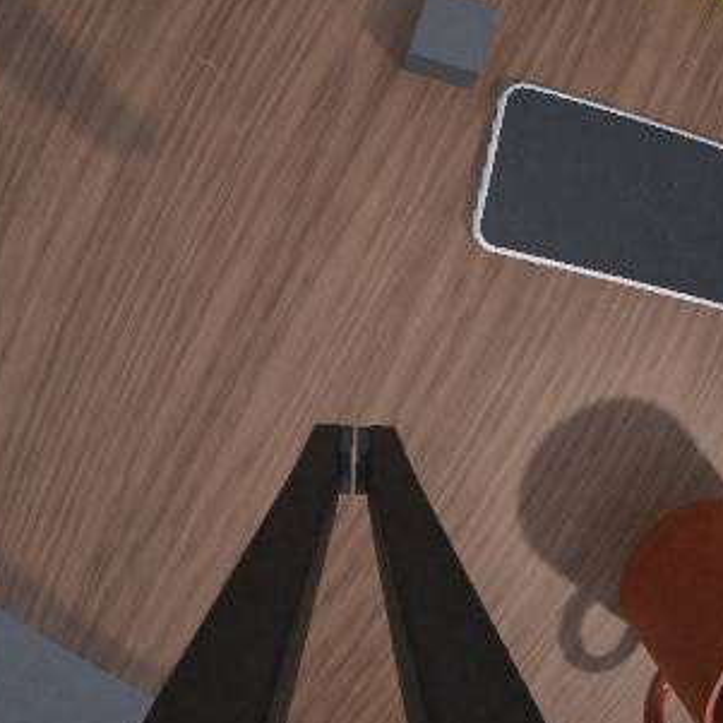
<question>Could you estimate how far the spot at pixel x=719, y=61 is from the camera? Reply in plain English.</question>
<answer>It's 244 mm away.</answer>
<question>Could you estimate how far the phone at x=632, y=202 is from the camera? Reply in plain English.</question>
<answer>It's 249 mm away.</answer>
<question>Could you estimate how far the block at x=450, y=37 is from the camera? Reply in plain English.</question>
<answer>It's 219 mm away.</answer>
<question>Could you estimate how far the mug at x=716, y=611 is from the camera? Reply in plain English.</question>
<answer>It's 212 mm away.</answer>
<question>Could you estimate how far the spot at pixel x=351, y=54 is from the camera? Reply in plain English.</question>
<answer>It's 247 mm away.</answer>
